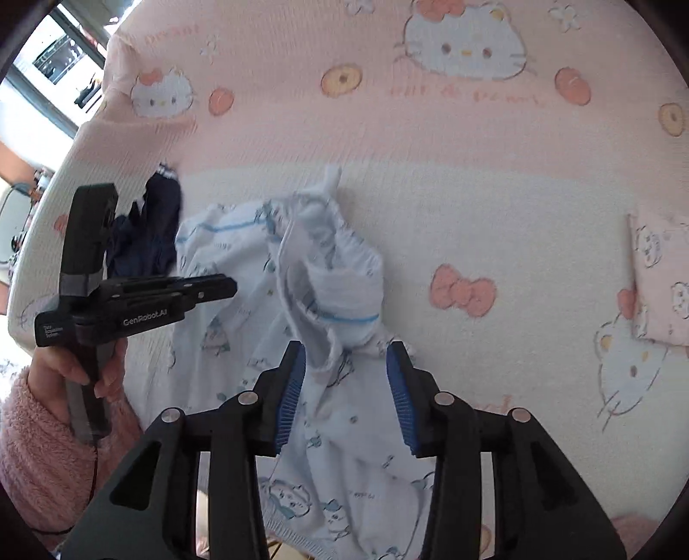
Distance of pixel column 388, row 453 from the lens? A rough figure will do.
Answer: approximately 12 centimeters
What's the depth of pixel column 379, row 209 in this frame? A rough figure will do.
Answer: approximately 14 centimeters
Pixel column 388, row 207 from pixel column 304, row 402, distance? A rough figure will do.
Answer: approximately 11 centimeters
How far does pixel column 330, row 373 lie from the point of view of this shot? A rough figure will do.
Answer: approximately 13 centimeters
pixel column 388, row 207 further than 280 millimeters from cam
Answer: no
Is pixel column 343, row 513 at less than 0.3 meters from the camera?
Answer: yes
